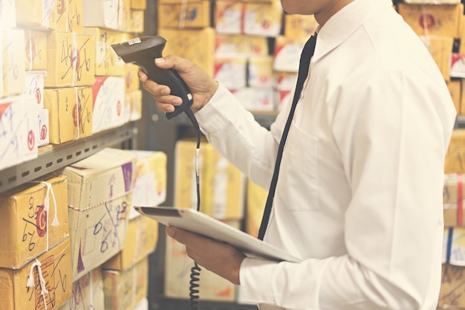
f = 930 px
From where the picture was taken, the barcode scanner @ (155,73) is about 1.52 metres away.
Judging by eye, the tablet computer @ (215,230) is 1.30 metres from the camera.
The depth of the cardboard box @ (98,206) is 1.57 metres.
Measured from the camera, the black necktie @ (291,114) is 1.45 metres away.
